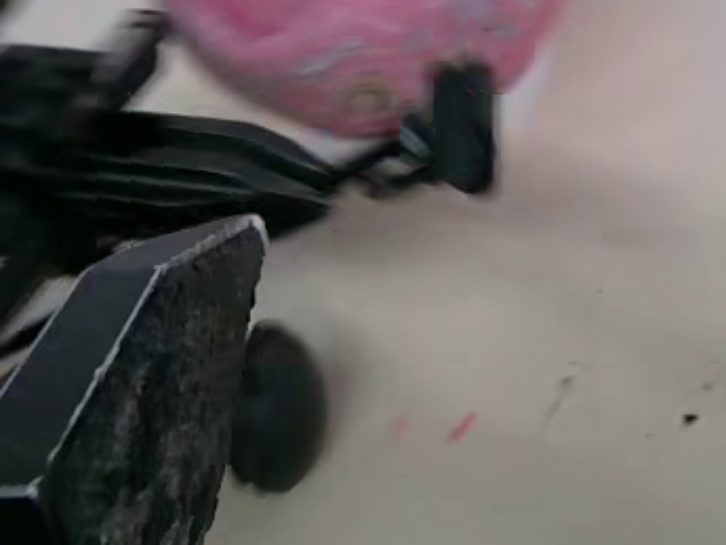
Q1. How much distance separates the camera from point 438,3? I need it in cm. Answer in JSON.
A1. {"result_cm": 26.0}

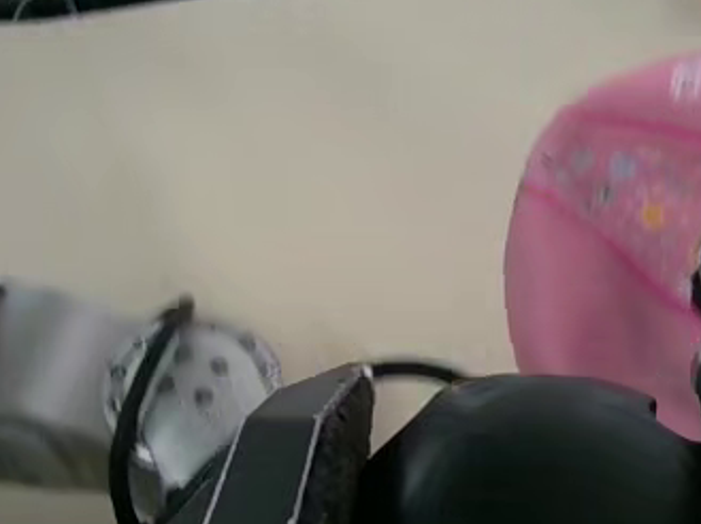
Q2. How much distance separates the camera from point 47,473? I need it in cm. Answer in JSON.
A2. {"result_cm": 27.6}

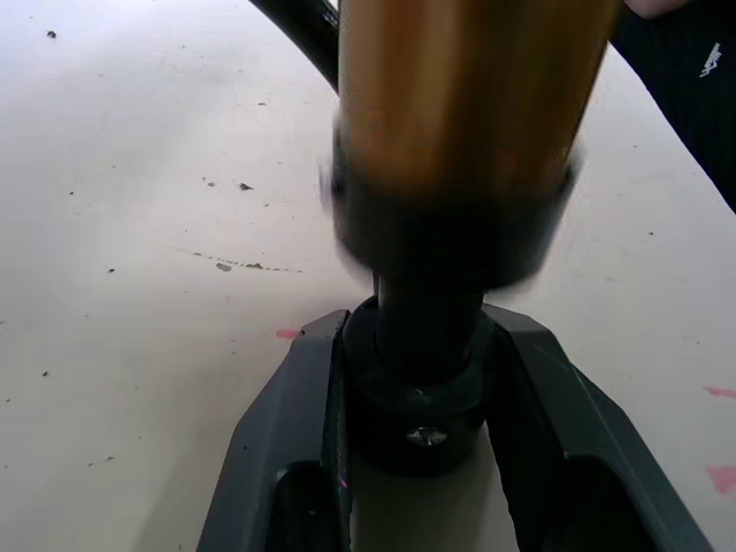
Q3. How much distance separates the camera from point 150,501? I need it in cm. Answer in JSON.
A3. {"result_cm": 8.3}

